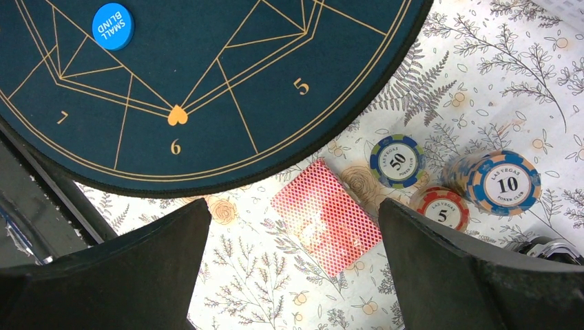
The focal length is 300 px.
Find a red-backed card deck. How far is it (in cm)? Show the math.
Pixel: (331, 225)
Edge pixels: (293, 180), (357, 257)
Span in the image = √((357 − 293)² + (257 − 180)²) = 100 px
Actual span ≈ 9.2 cm
Distance = focal length × actual span ÷ span in the image = 300 × 9.2 ÷ 100 = 27.6 cm
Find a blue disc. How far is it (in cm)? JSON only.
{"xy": [112, 27], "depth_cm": 32.4}
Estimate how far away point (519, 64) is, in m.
0.264
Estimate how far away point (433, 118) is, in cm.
27.7
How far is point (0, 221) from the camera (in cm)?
36.3
